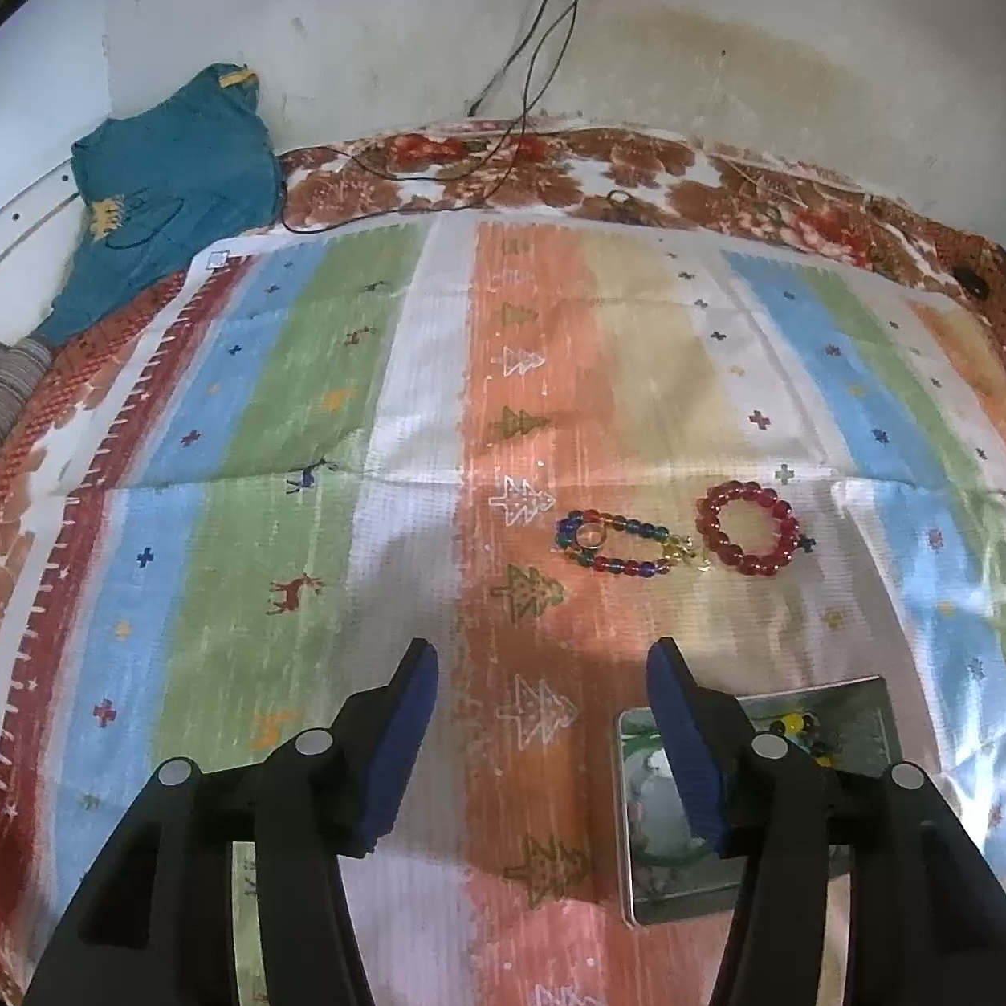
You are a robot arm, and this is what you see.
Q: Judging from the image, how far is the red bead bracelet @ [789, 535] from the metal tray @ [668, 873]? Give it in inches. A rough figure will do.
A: Best guess: 9 in.
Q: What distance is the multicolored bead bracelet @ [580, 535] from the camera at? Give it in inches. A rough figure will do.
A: Around 12 in.
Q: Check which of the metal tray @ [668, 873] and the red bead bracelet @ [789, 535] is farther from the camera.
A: The red bead bracelet is farther.
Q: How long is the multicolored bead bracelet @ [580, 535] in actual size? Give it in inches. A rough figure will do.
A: I make the multicolored bead bracelet @ [580, 535] about 4 in.
